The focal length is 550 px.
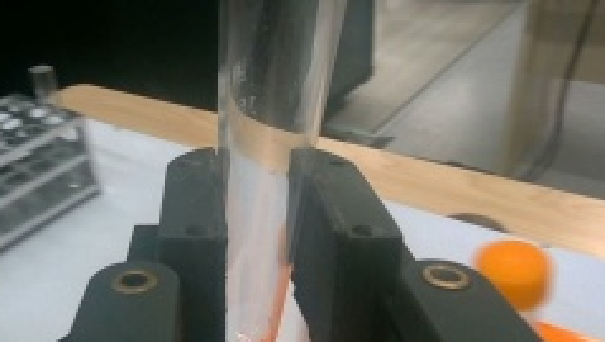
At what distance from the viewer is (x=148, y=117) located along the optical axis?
0.623 metres

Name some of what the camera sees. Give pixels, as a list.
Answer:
- clear glass tube [277,100]

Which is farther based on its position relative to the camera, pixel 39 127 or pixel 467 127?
pixel 467 127

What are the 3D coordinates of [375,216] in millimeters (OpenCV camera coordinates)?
(10, 7, 84)

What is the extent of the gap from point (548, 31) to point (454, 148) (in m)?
0.532

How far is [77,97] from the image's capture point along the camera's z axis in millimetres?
692

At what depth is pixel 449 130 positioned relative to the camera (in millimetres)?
2011

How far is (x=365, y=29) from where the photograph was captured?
213.5 cm

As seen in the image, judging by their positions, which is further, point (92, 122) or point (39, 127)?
point (92, 122)

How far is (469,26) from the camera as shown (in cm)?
298.8

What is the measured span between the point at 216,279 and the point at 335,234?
18 millimetres

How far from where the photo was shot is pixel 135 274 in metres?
0.071

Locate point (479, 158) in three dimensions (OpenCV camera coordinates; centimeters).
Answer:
(54.3, -3.6, 183.3)

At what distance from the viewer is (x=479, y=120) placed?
6.773 feet

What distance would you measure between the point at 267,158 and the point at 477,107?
2.187 m

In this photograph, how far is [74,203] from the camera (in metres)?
0.435

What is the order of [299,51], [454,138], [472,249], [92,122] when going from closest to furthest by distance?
[299,51], [472,249], [92,122], [454,138]

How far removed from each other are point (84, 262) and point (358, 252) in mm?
340
